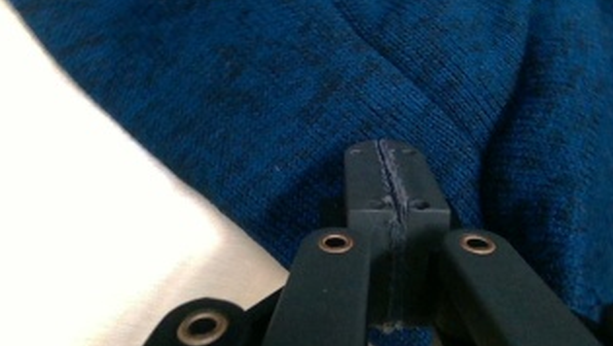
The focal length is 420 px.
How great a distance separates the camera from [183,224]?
0.110 m

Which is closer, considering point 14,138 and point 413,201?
point 413,201

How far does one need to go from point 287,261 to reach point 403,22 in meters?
0.075

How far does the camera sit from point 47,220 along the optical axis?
10.8 centimetres

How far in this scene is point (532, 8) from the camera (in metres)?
0.128

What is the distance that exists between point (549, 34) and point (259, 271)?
4.03 inches

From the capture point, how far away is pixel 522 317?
5.4 centimetres

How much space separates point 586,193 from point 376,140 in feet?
0.170

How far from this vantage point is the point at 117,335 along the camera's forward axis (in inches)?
4.09

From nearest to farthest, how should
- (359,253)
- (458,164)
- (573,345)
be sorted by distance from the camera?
(573,345) → (359,253) → (458,164)

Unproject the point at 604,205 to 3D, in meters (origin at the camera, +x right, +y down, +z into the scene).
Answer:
(0.077, 0.008, 0.103)

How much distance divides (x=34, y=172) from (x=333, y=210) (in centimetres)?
7.7

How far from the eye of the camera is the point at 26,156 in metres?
0.110

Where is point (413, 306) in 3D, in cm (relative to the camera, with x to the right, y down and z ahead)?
(2.0, 2.5, 8.0)

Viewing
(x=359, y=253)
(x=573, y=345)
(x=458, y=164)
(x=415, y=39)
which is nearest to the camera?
(x=573, y=345)

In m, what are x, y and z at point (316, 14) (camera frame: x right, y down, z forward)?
(0.003, -0.046, 0.120)

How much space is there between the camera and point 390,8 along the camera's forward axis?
12.4cm

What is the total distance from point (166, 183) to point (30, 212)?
3.2cm

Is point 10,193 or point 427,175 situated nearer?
point 427,175

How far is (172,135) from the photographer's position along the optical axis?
0.113m

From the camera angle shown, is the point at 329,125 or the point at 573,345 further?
the point at 329,125

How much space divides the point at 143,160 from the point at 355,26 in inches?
2.71

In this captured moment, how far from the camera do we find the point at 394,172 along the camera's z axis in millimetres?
85
